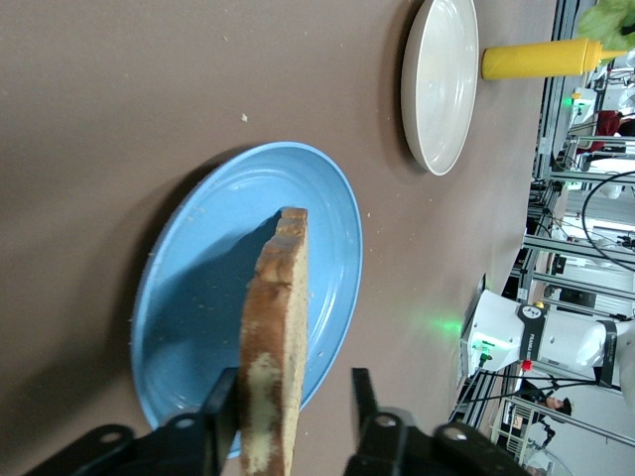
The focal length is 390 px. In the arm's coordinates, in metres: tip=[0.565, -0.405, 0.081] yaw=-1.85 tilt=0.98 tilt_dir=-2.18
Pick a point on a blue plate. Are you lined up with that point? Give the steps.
Blue plate: pixel (197, 288)
Going straight down, the gripper lands at: (173, 324)
Gap right in the image ≈ 0.019 m
Gap up in the image ≈ 0.014 m
Image right, in the arm's axes = (cos(yaw), sin(yaw)) = (cos(-1.85), sin(-1.85)) = (-0.276, -0.961)
Image up, in the arm's axes = (-sin(yaw), cos(yaw)) = (0.961, -0.276)
Move = gap right × image right + gap up × image up = 0.019 × (-0.276, -0.961) + 0.014 × (0.961, -0.276) = (0.008, -0.022) m
New position = tip + move = (0.565, -0.405) + (0.008, -0.022) = (0.573, -0.427) m
Distance to move = √(0.008² + (-0.022)²) = 0.023 m
Lined up (within 0.02 m)? 0.023 ≥ 0.02, so no
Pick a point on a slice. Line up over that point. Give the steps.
Slice: pixel (273, 357)
Going straight down, the gripper lands at: (173, 324)
Gap right in the image ≈ -0.017 m, ignoring height (the point only appears right of the landing spot because of the viewpoint)
Gap up in the image ≈ 0.028 m, ignoring height (the point only appears below the landing spot because of the viewpoint)
Image right, in the arm's axes = (cos(yaw), sin(yaw)) = (cos(-1.85), sin(-1.85)) = (-0.276, -0.961)
Image up, in the arm's axes = (-sin(yaw), cos(yaw)) = (0.961, -0.276)
Move = gap right × image right + gap up × image up = -0.017 × (-0.276, -0.961) + 0.028 × (0.961, -0.276) = (0.032, 0.009) m
New position = tip + move = (0.565, -0.405) + (0.032, 0.009) = (0.597, -0.396) m
Distance to move = √(0.032² + 0.009²) = 0.033 m
Lined up already (within 0.02 m)? 0.033 ≥ 0.02, so no
